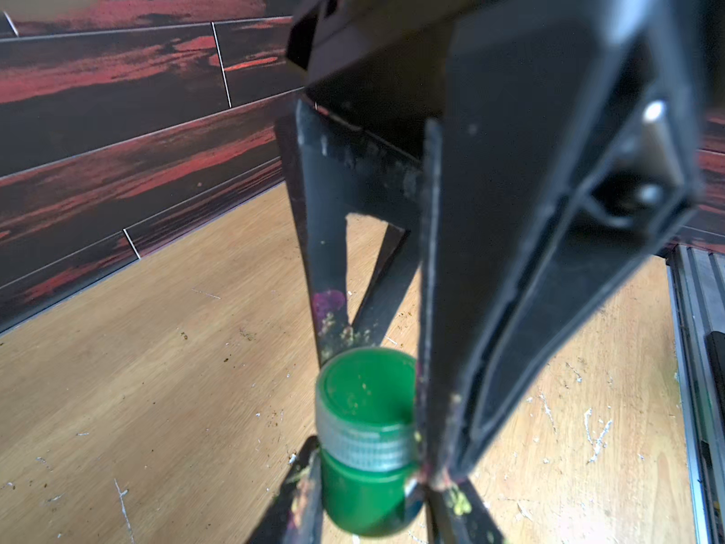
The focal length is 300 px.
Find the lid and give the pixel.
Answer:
(366, 400)

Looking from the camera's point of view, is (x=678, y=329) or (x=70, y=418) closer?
(x=70, y=418)

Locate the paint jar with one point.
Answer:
[366, 495]

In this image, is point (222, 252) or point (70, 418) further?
point (222, 252)

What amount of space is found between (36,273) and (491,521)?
55.3 centimetres

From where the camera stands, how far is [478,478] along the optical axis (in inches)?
10.57

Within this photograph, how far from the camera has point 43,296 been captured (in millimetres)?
410

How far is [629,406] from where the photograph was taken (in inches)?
12.52

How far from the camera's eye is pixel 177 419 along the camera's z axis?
11.94 inches

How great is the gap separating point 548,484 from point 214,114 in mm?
631

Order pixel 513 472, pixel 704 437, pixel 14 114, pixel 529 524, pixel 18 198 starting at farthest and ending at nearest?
pixel 18 198, pixel 14 114, pixel 704 437, pixel 513 472, pixel 529 524

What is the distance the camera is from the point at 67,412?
30.7cm

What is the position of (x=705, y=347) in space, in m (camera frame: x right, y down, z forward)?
(0.429, 0.089, 0.369)

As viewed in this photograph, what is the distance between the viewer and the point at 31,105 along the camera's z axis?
333mm

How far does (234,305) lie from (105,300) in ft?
0.56

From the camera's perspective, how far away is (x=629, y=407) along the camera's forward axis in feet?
1.04

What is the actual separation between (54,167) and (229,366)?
1.002ft

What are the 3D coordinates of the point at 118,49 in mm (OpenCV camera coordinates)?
(-293, -251, 374)

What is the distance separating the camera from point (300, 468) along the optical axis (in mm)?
80
